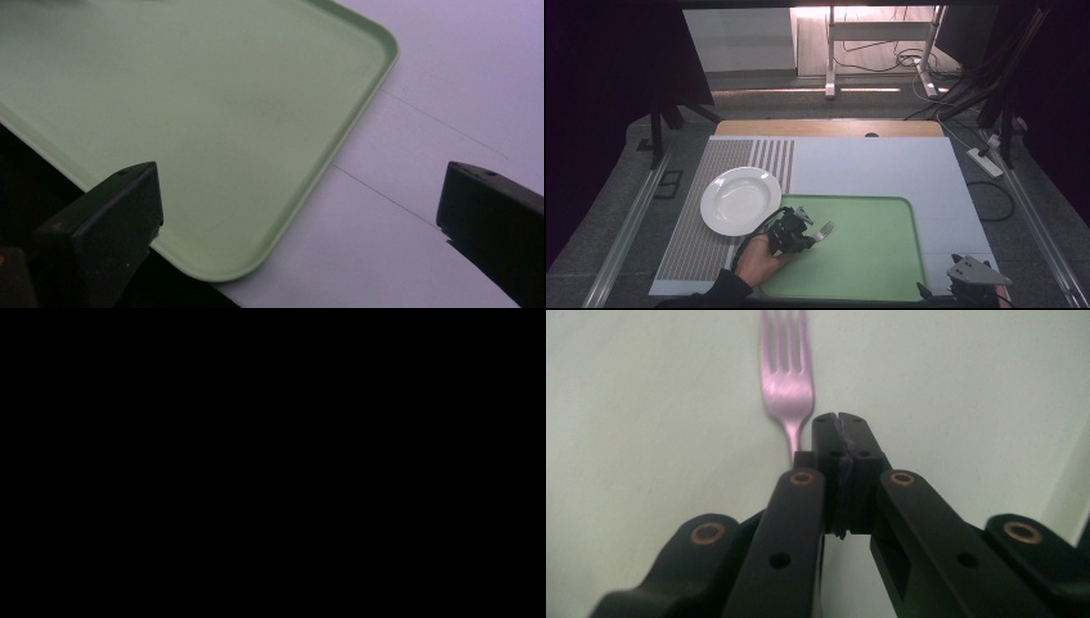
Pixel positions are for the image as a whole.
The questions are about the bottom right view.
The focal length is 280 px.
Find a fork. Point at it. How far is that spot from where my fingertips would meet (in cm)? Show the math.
Where the fingertips would meet: pixel (830, 451), depth ≈ 10.8 cm
Fork: pixel (786, 381), depth ≈ 12.8 cm
Forward = object depth − fingertip depth = 12.8 − 10.8 = 2.0 cm
Right of the fingertips ≈ -1.9 cm
Down from the fingertips ≈ -3.3 cm
Straight-line distance = √(forward² + right² + down²) = √(2.0² + (-1.9)² + (-3.3)²) = 4.3 cm
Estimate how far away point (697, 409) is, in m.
0.121
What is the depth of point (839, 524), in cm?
9.1
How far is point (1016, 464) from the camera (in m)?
0.141
